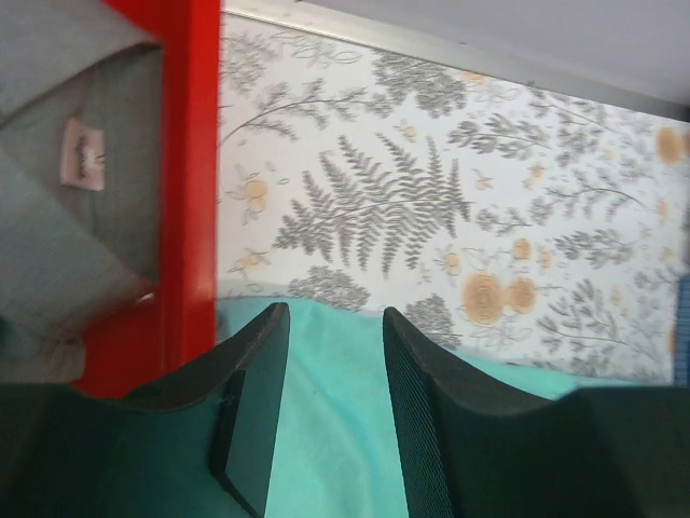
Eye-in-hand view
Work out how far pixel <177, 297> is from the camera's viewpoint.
17.3 centimetres from the camera.
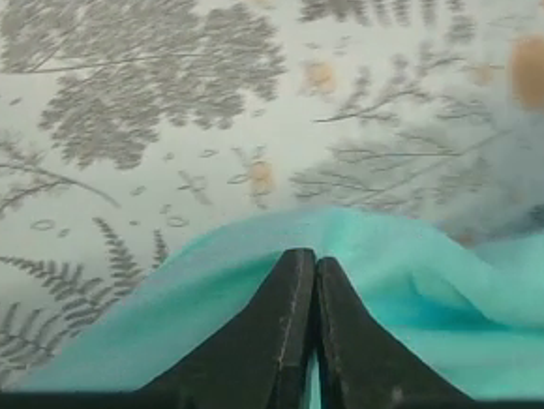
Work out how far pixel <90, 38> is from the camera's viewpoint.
32.6 centimetres from the camera.
